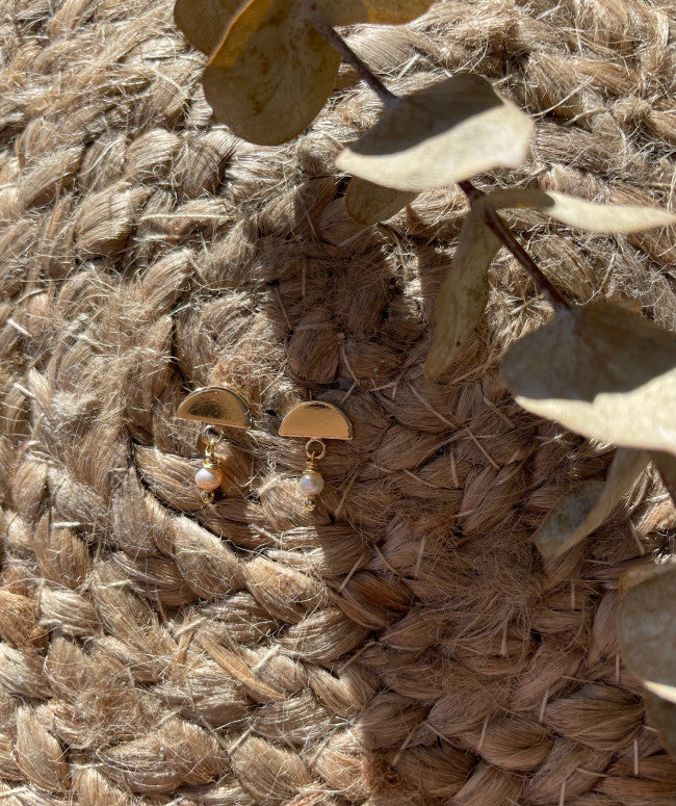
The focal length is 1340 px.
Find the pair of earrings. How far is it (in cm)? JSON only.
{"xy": [239, 417], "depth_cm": 28.3}
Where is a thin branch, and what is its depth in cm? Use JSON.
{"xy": [465, 186], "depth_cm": 23.6}
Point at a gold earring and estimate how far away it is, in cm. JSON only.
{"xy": [212, 433], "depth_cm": 29.0}
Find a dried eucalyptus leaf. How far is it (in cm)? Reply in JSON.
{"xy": [440, 137], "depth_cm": 20.9}
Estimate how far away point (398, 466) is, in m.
0.284
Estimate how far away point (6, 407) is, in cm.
31.4
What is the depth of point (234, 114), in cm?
23.0
